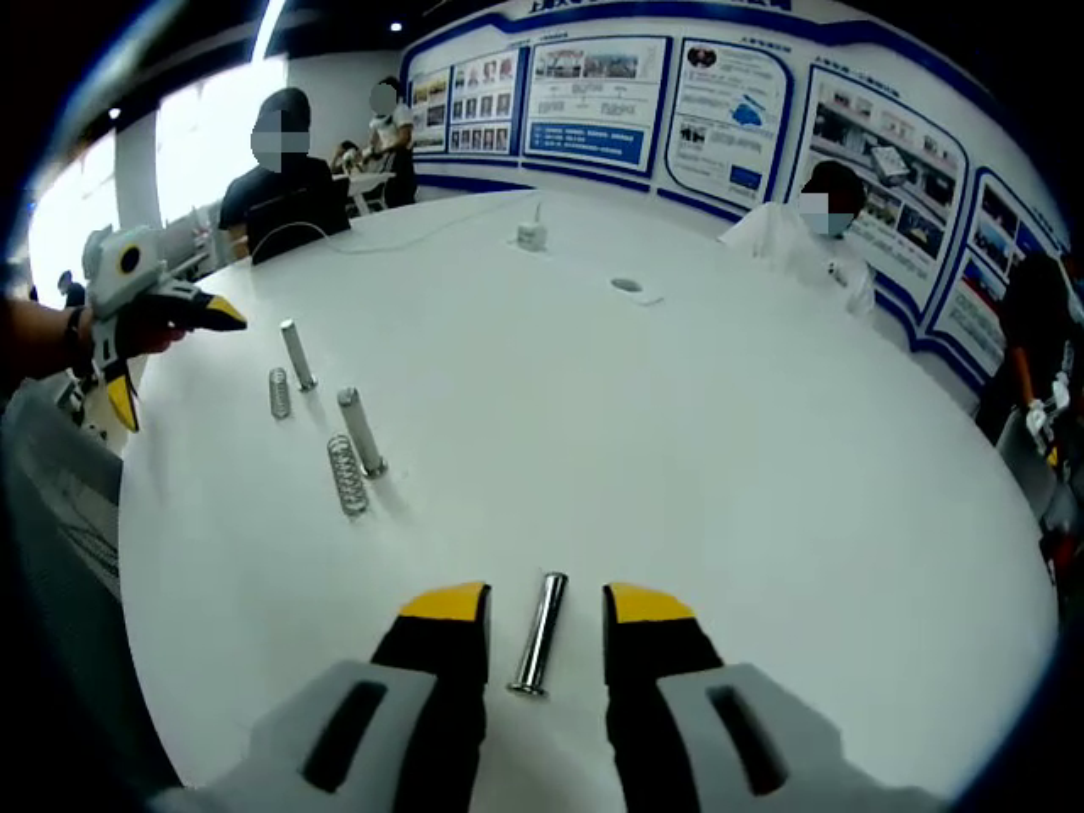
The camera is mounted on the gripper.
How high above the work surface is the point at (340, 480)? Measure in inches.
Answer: 0.0
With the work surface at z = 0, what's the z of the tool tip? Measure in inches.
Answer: 1.3
